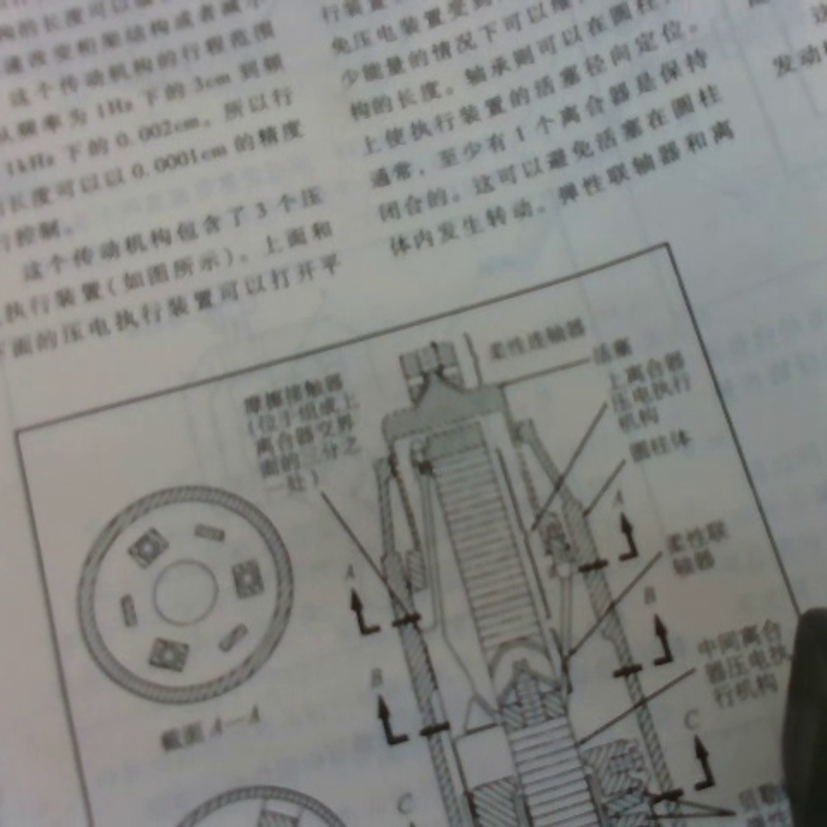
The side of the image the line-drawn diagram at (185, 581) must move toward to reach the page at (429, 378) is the right.
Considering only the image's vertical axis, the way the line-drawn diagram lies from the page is down.
